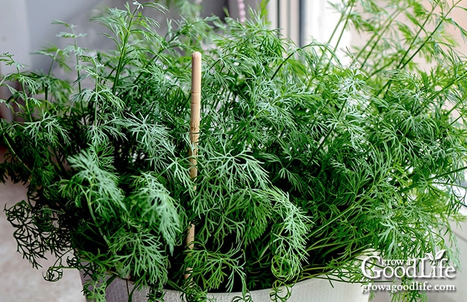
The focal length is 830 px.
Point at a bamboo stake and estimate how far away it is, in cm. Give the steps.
Pixel: (195, 132)
Edges: (187, 278), (197, 51)
Size in pixels = √((197 - 187)² + (278 - 51)²) = 227 px
Physical size ≈ 22.0 cm
Depth = focal length · physical size / size in pixels = 830 · 22.0 / 227 = 80.4 cm
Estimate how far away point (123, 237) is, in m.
0.775
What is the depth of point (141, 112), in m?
0.888
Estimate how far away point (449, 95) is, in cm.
87.5
